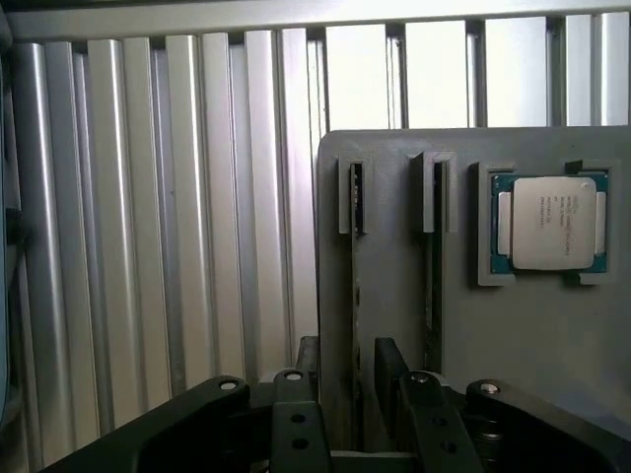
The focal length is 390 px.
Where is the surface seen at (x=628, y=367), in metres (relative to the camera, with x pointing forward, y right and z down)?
(0.190, 0.156, 0.063)

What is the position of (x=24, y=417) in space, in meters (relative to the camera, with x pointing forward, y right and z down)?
(0.207, -0.156, 0.095)

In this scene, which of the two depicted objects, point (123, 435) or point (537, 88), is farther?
point (537, 88)

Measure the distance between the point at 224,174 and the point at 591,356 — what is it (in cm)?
20.5

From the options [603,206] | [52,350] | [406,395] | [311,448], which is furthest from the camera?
[52,350]

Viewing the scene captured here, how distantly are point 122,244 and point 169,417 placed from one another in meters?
0.14

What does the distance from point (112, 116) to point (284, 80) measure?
9.0 cm

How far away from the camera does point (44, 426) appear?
20.6 centimetres

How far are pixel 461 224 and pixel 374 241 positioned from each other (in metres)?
0.04

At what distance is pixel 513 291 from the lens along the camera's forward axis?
0.622ft

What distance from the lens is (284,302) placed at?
0.20 meters

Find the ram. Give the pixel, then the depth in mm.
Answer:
(355, 286), 176 mm

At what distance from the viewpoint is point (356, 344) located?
0.608 feet

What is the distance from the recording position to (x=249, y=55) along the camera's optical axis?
0.20 meters

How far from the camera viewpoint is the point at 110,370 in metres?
0.20

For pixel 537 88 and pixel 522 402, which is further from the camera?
pixel 537 88

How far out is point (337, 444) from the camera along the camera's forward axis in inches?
7.67

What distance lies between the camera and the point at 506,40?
7.53 inches
